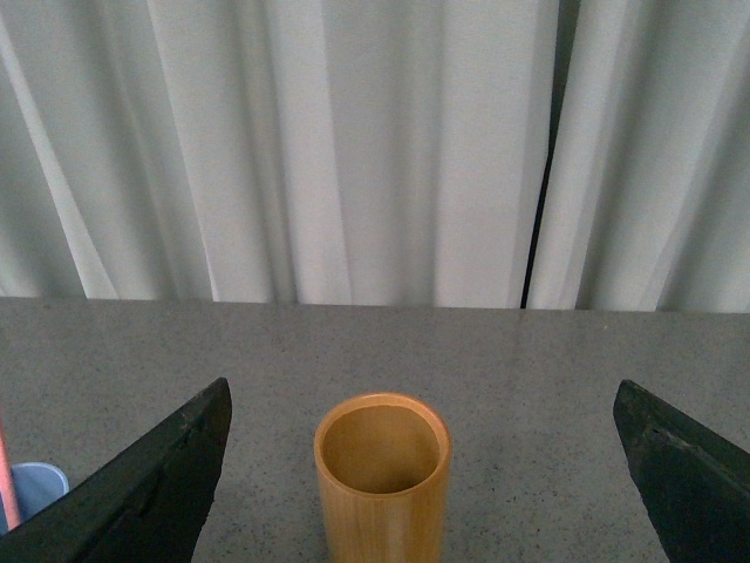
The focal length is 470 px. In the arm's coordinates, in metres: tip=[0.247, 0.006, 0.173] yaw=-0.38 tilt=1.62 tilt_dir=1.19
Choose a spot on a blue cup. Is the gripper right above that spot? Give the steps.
Blue cup: pixel (34, 486)
Spot straight below the gripper: below the image
Error right in the image: about -0.232 m
Error up in the image: about 0.128 m
Image right, in the arm's axes = (cos(yaw), sin(yaw)) = (cos(-0.38), sin(-0.38)) = (0.929, -0.371)
Image up, in the arm's axes = (-sin(yaw), cos(yaw)) = (0.371, 0.929)
Move = error right * image right + error up * image up = -0.232 * (0.929, -0.371) + 0.128 * (0.371, 0.929) = (-0.168, 0.205) m
Goal = tip + move = (0.247, 0.006) + (-0.168, 0.205) = (0.079, 0.211) m
Length of the move = sqrt((-0.168)^2 + 0.205^2) = 0.265 m
Lined up (within 0.02 m)? 0.265 >= 0.02, so no
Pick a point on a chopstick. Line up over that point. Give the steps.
Chopstick: pixel (6, 475)
Spot straight below the gripper: below the image
Error right in the image: about -0.235 m
Error up in the image: about 0.118 m
Image right, in the arm's axes = (cos(yaw), sin(yaw)) = (cos(-0.38), sin(-0.38)) = (0.929, -0.371)
Image up, in the arm's axes = (-sin(yaw), cos(yaw)) = (0.371, 0.929)
Move = error right * image right + error up * image up = -0.235 * (0.929, -0.371) + 0.118 * (0.371, 0.929) = (-0.175, 0.197) m
Goal = tip + move = (0.247, 0.006) + (-0.175, 0.197) = (0.072, 0.203) m
Length of the move = sqrt((-0.175)^2 + 0.197^2) = 0.264 m
Lined up to begin with (within 0.02 m)? 0.264 >= 0.02, so no
